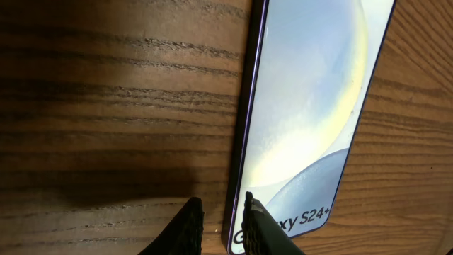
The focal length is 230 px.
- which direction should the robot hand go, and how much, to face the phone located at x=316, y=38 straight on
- Slide 39 mm right and 64 mm up.
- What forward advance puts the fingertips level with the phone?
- Around 33 mm forward.
